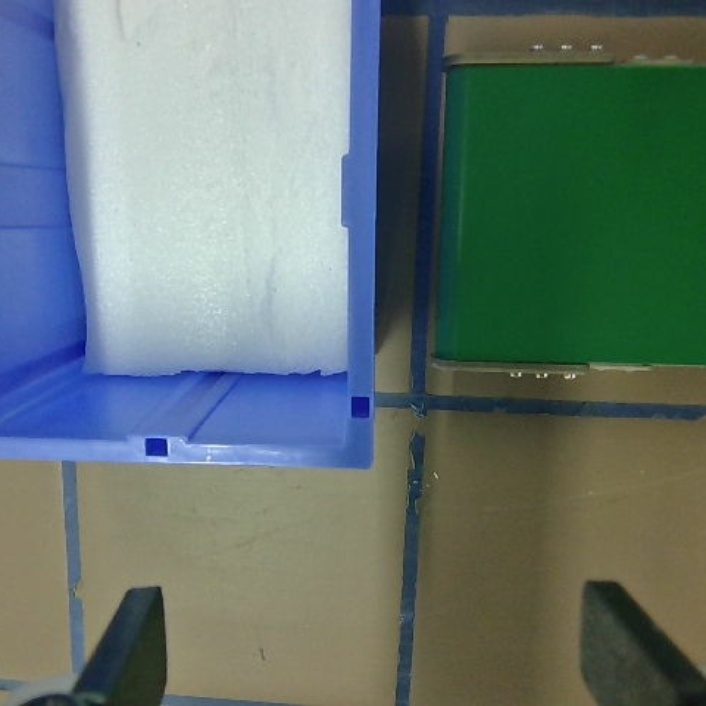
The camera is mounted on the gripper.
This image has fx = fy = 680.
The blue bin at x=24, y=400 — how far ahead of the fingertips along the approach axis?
0.209 m.
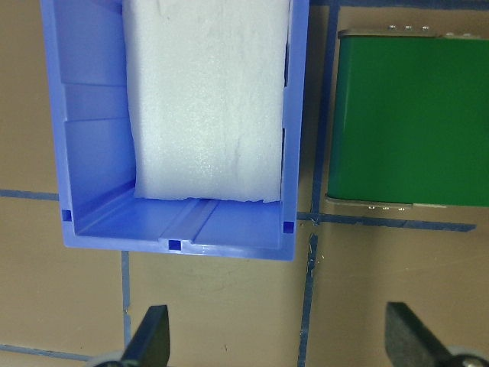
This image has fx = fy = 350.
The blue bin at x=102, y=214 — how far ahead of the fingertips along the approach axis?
0.190 m.
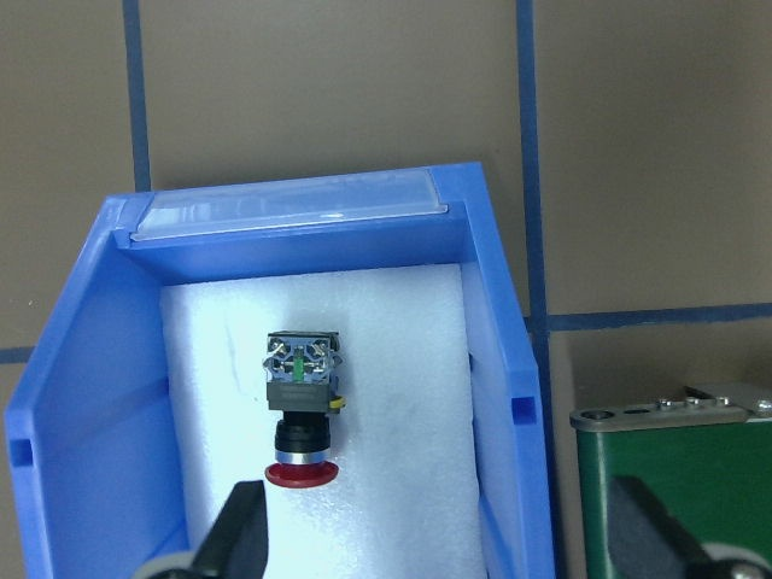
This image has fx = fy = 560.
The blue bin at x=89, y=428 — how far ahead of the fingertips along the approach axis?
0.090 m.
